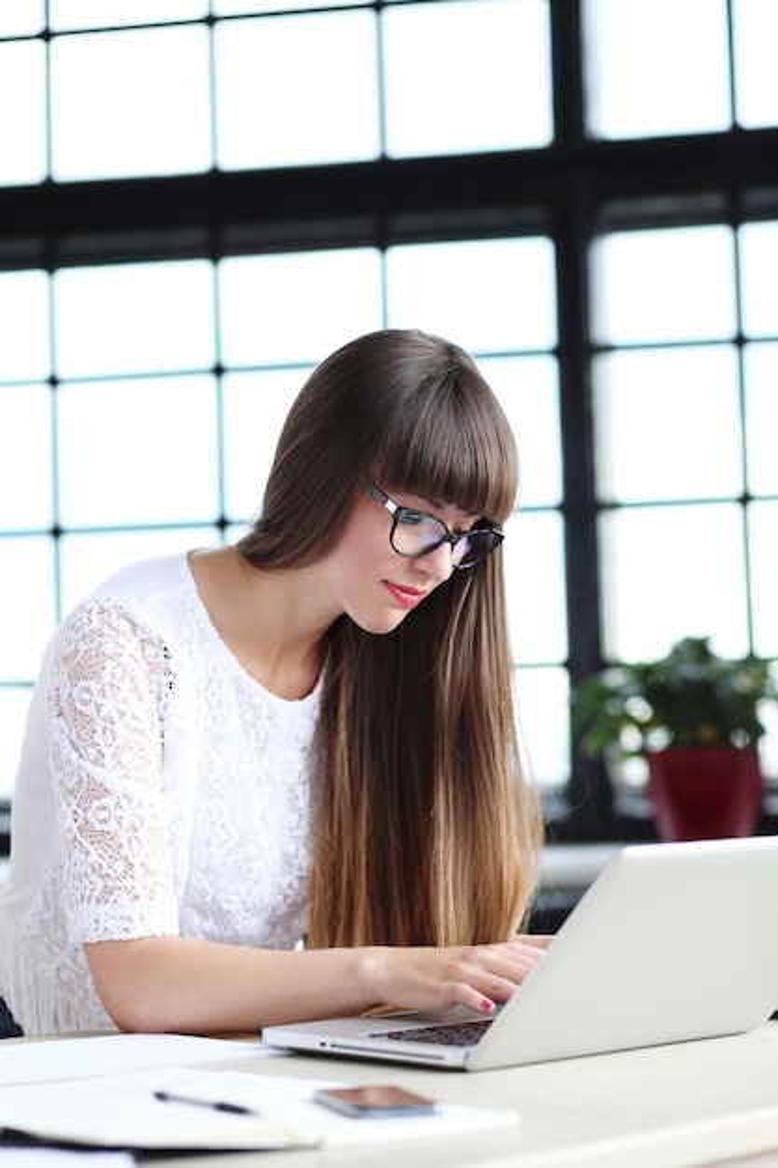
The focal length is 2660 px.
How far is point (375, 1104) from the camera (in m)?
2.120
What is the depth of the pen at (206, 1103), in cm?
211.8
